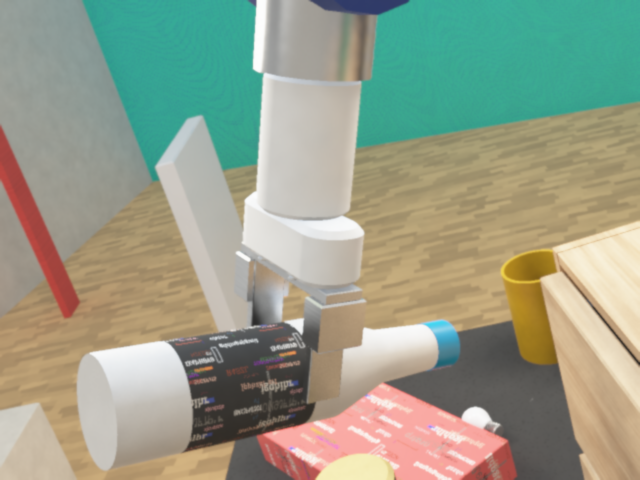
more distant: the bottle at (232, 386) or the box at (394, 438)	box
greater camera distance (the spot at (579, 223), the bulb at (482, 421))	spot at (579, 223)
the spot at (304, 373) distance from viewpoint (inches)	20.0
